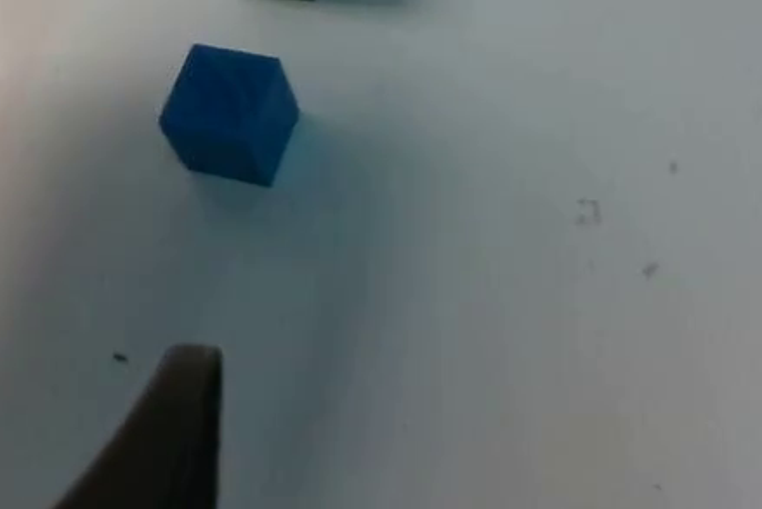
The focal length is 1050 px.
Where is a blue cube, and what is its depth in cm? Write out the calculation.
Location: (231, 112)
Endpoints: (169, 100), (291, 127)
Apparent size = sqrt((291 - 169)^2 + (127 - 100)^2) = 125 px
Actual size: about 6.6 cm
Depth = focal length * actual size / apparent size = 1050 * 6.6 / 125 = 55.4 cm
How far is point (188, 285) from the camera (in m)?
0.527
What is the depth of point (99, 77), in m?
0.611
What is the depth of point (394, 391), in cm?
47.4
